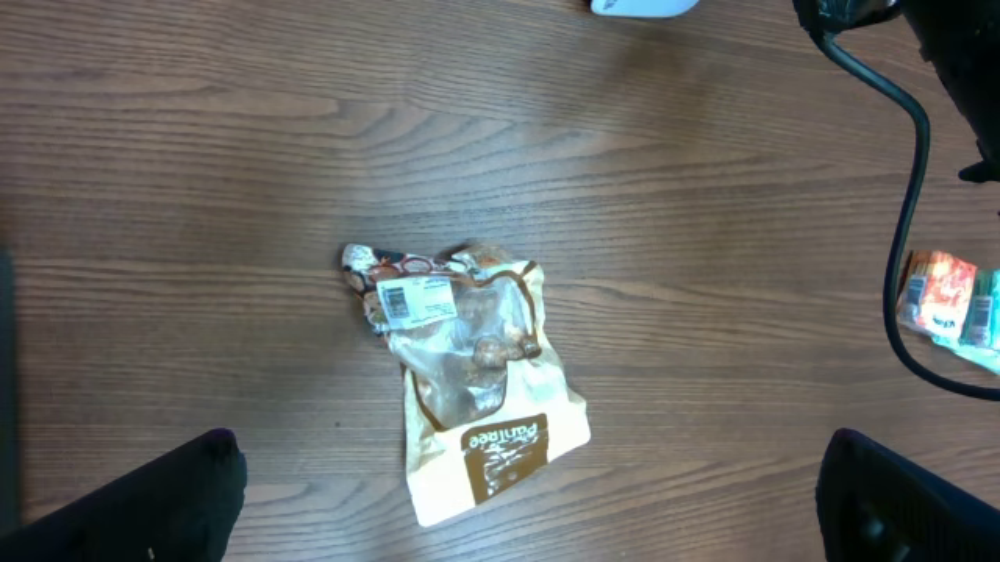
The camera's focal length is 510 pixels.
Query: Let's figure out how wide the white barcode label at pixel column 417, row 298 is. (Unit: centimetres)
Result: Just about 4.7 cm.
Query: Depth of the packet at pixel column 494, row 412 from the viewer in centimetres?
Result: It's roughly 37.0 cm from the lens.
